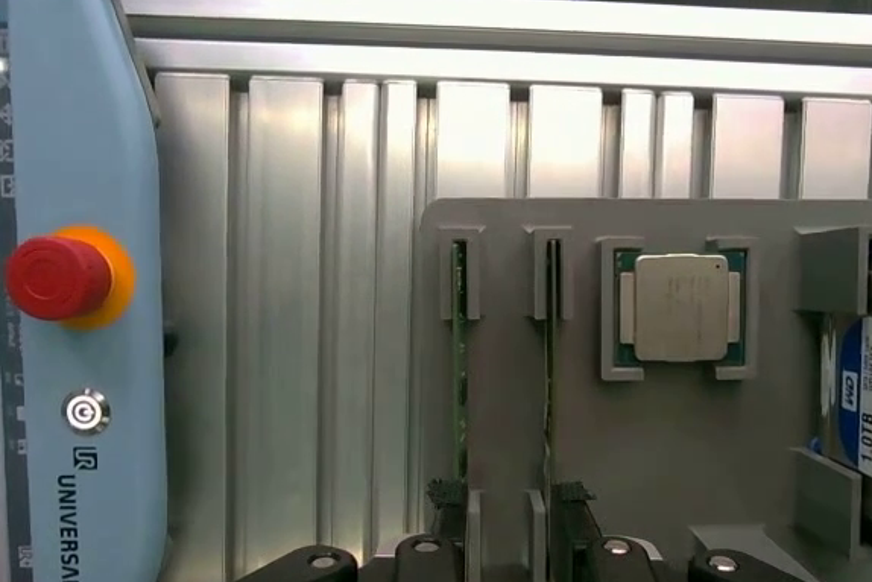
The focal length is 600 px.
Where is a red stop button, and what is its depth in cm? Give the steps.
Position in the image: (58, 275)
Opposite edges: (59, 236), (59, 319)
Span in the image = 319 - 236 = 83 px
True span ≈ 2.8 cm
Depth = focal length · true span / span in the image = 600 · 2.8 / 83 = 20.2 cm
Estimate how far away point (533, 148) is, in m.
0.257
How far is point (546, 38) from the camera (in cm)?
25.8
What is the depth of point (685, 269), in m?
0.239
